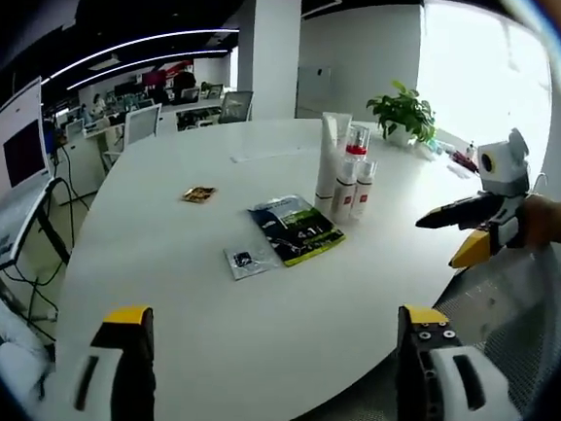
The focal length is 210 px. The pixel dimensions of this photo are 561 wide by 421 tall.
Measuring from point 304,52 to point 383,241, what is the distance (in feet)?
13.51

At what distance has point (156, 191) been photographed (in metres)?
0.44

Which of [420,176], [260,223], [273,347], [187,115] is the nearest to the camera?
[273,347]

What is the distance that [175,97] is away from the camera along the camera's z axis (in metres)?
3.19

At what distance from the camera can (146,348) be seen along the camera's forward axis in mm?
62

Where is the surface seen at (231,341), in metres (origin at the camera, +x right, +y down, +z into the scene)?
(-0.053, 0.144, 0.187)

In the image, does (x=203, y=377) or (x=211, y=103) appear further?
(x=211, y=103)

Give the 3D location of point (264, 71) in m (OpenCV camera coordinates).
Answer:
(-0.209, -1.942, 2.384)

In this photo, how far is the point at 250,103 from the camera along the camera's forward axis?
1982 millimetres

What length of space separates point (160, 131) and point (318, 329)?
91.12 inches

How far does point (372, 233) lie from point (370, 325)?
0.18 meters

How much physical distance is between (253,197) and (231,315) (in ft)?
0.84

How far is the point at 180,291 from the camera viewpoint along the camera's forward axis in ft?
0.77

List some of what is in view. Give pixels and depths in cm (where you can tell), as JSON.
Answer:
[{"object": "white round table", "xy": [206, 304], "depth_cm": 22.3}, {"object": "gold packet", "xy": [198, 193], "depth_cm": 42.7}, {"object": "mesh chair", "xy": [498, 304]}, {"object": "tall white tube", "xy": [330, 157], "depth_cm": 32.8}, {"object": "small grey sachet", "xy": [245, 261], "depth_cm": 28.5}, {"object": "potted plant", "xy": [405, 110], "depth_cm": 80.0}]

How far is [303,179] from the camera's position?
0.50m

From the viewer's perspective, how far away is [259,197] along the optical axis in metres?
0.42

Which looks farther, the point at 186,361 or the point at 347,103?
the point at 347,103

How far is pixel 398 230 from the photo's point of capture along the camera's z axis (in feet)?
1.17
